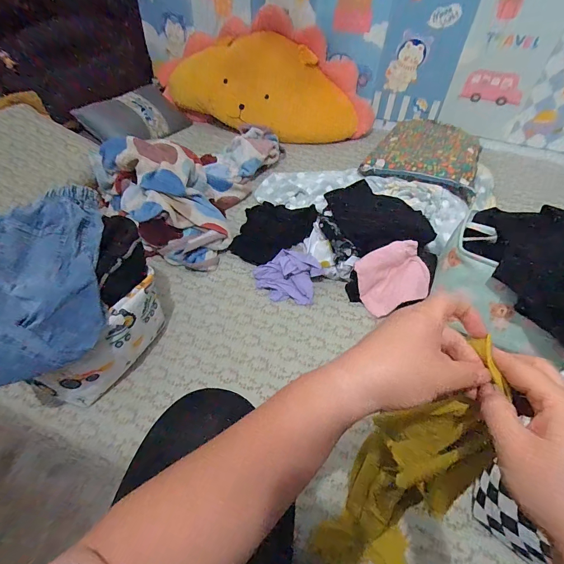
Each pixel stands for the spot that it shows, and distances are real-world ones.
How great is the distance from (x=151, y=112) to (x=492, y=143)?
5.213ft

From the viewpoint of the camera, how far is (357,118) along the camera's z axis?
1661mm

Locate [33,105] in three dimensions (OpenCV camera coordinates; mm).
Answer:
(-907, -645, 1220)

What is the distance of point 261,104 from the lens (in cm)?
156.2

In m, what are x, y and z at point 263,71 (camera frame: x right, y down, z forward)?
(-0.084, -0.972, 1.540)

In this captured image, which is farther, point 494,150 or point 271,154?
point 494,150

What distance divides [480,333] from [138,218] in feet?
3.283

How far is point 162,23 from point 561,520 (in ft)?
7.750

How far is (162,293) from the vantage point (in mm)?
953

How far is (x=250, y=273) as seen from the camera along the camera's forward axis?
104.2cm

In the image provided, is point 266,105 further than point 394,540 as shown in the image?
Yes

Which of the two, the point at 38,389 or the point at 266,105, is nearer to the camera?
the point at 38,389

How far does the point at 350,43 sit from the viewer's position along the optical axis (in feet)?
4.929

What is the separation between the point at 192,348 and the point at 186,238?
373 millimetres

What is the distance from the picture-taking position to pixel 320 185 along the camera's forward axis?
1.269 meters

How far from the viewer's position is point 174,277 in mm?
1000

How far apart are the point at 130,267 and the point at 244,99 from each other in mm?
1156

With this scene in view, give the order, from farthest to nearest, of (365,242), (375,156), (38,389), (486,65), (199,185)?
(486,65), (375,156), (199,185), (365,242), (38,389)

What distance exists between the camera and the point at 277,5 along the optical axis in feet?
4.954

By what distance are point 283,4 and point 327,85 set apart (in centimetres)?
38.7

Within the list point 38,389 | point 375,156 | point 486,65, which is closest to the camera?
point 38,389

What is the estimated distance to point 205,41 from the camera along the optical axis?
69.26 inches

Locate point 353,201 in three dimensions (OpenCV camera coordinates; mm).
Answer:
(225, -254, 1046)
